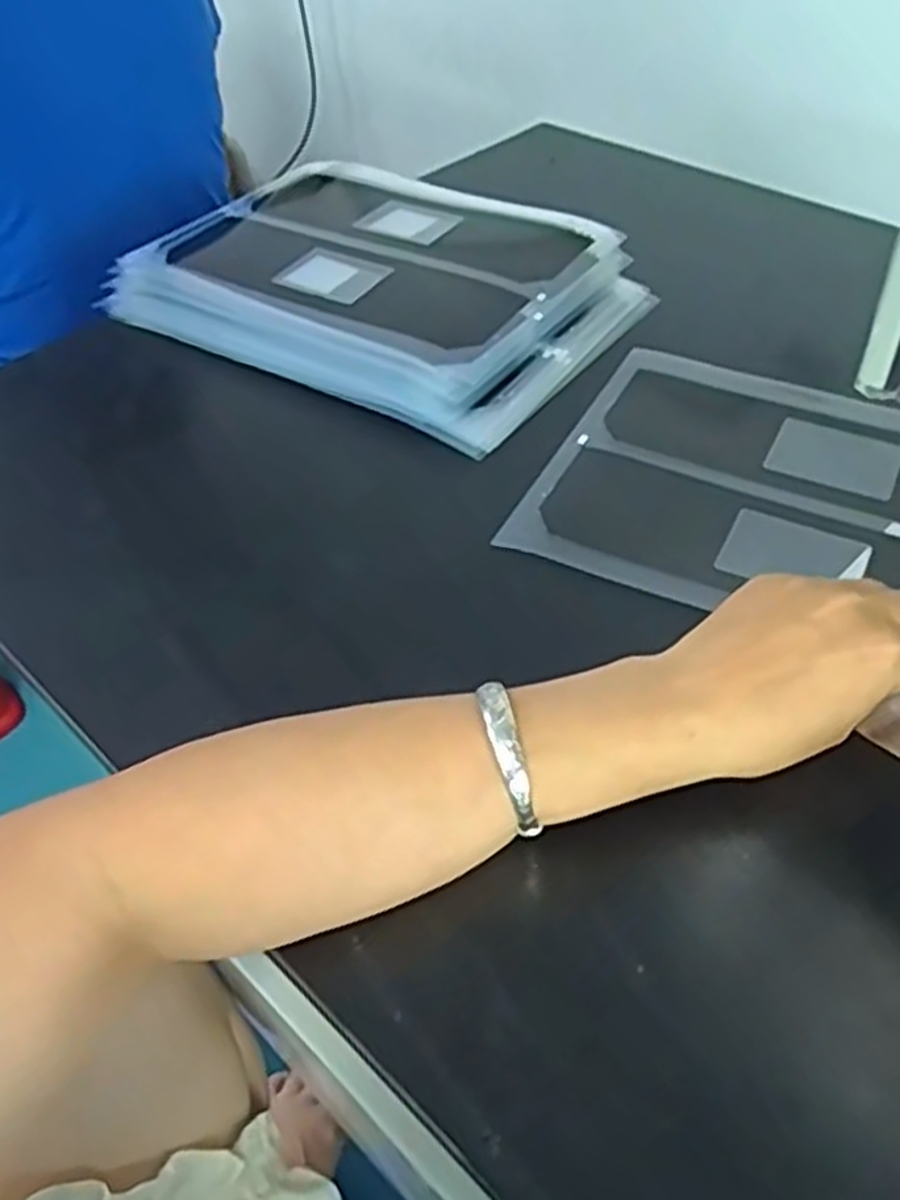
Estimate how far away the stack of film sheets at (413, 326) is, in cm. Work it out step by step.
Opposite edges: (105, 308), (655, 297)
Actual span ≈ 38.9 cm
Span in the image = √((655 - 105)² + (308 - 297)²) = 550 px
Focal length ≈ 930 px
Distance = focal length · actual span / span in the image = 930 · 38.9 / 550 = 65.8 cm
